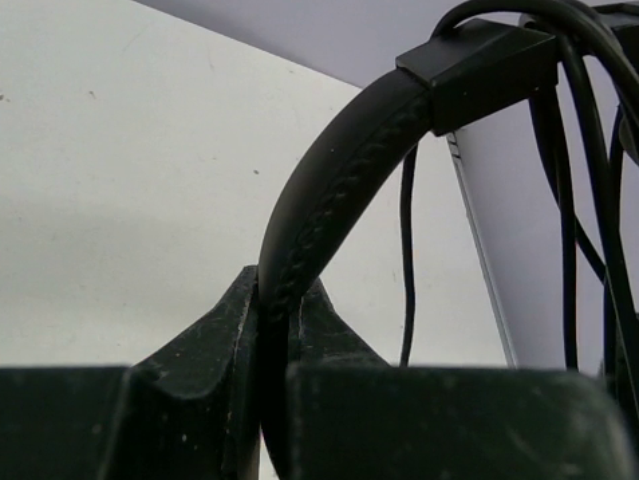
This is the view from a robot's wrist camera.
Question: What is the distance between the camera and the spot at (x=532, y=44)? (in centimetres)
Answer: Depth: 9.4 cm.

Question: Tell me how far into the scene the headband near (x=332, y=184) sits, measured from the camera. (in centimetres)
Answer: Roughly 9.9 cm.

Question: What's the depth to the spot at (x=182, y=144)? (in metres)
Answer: It's roughly 0.605 m from the lens.

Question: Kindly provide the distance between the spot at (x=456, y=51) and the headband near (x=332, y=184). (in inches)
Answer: Best guess: 1.3 in.

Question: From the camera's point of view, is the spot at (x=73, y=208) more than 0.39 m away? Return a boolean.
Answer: True

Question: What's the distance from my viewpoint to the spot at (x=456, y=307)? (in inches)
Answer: Around 29.6 in.

